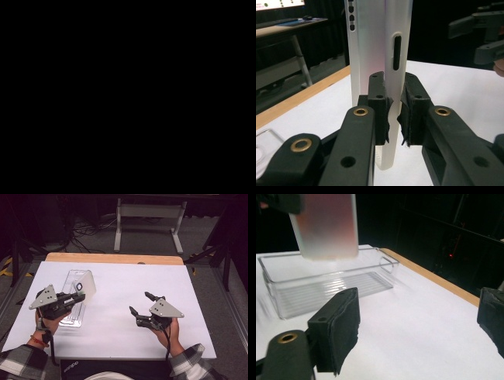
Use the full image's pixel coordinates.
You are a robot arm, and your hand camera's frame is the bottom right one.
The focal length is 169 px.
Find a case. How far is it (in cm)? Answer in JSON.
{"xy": [326, 226], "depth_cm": 19.0}
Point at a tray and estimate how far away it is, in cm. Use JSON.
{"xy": [329, 285], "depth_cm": 38.7}
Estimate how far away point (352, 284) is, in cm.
41.3
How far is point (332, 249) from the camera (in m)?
0.20
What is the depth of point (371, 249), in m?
0.45
